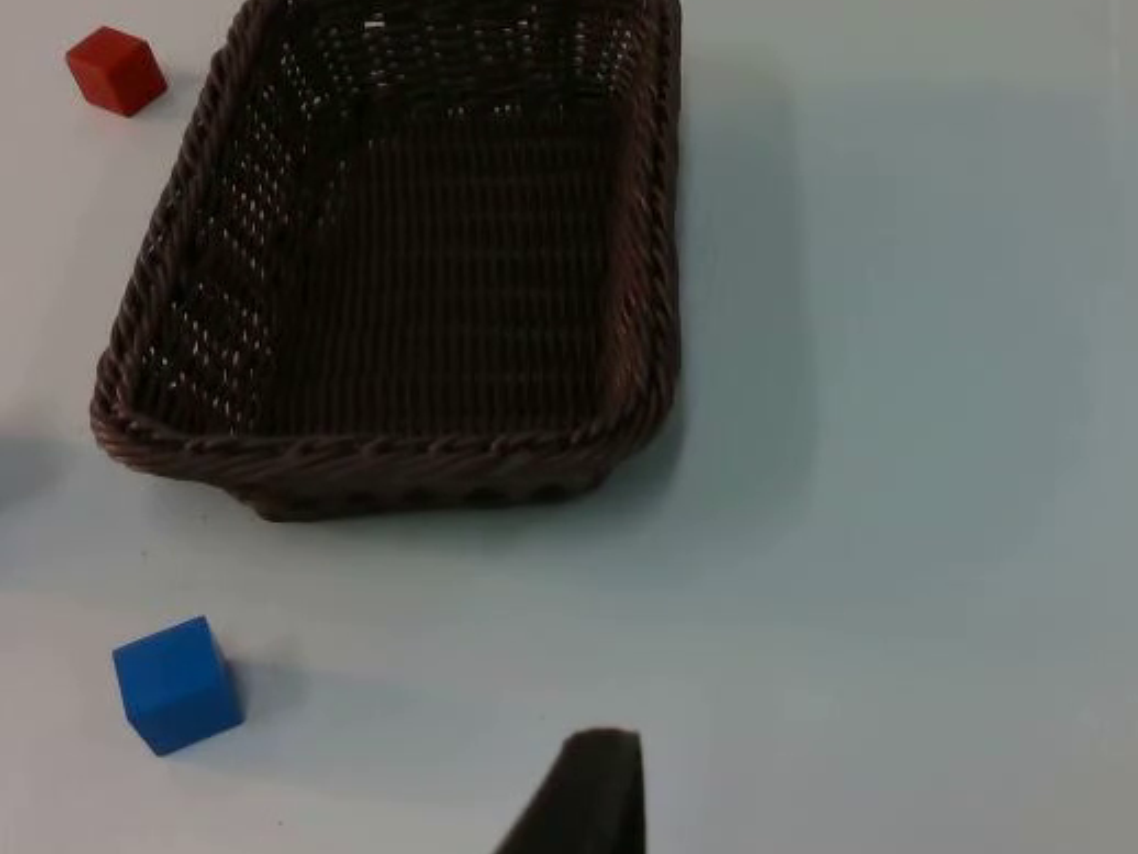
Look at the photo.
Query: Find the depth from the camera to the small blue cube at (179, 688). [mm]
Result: 417
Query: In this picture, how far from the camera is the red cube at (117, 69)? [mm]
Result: 638
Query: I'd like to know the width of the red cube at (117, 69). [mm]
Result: 39
